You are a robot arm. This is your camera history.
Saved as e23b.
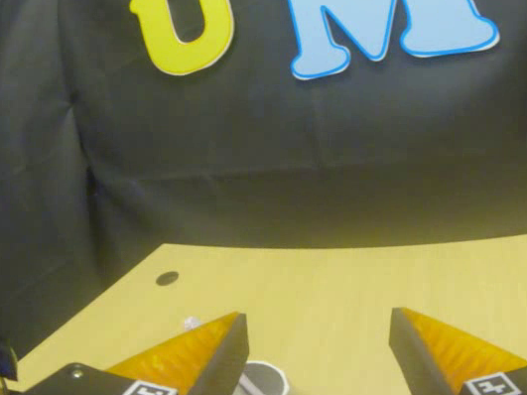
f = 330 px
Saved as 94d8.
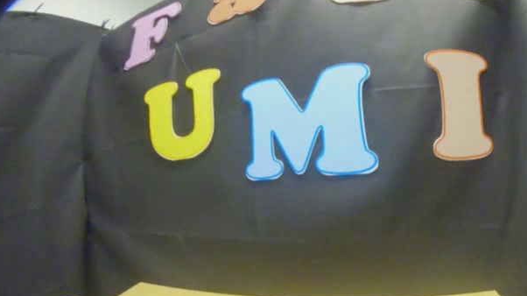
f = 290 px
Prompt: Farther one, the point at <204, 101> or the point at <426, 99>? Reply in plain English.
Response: Probably the point at <204, 101>.

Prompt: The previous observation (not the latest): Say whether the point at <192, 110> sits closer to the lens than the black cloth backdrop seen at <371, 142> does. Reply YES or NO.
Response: NO

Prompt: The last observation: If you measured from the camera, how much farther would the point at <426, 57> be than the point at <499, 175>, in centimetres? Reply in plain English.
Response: Just about 9.9cm.

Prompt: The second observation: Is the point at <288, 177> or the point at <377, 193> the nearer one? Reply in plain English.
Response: That would be the point at <377, 193>.

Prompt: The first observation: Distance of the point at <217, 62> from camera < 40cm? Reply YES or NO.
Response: NO

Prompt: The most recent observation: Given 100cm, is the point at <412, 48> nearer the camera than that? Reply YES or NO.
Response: YES

